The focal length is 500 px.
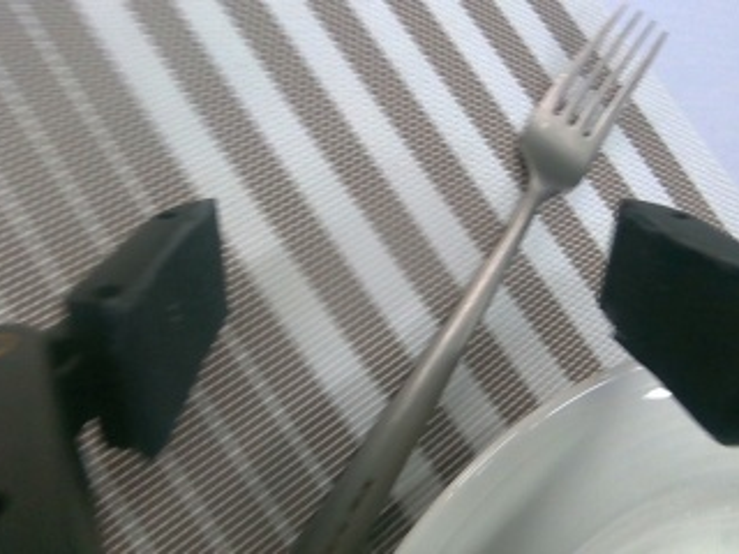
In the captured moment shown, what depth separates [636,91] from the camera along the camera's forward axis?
6.51 inches

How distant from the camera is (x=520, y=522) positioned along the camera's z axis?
0.097 meters

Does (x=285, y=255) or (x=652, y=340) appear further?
(x=285, y=255)

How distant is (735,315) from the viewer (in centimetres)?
7.2

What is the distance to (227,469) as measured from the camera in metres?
0.111

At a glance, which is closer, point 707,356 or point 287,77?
point 707,356

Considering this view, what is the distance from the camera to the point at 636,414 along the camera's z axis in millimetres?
104

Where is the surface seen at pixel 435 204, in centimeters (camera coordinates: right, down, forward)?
(1.8, -2.0, 13.8)

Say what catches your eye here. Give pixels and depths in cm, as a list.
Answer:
- fork [495,266]: 13.6 cm
- striped placemat [275,174]: 13.1 cm

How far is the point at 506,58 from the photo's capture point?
0.515ft

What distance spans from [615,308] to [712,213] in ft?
0.305

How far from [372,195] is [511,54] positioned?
0.230ft

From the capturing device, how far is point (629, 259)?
0.304 ft

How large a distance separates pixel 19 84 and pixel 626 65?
7.10 inches

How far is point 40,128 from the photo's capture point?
12.1 centimetres

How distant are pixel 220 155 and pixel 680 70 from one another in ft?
0.528

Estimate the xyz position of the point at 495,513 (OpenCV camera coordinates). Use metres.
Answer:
(0.024, 0.045, 0.093)
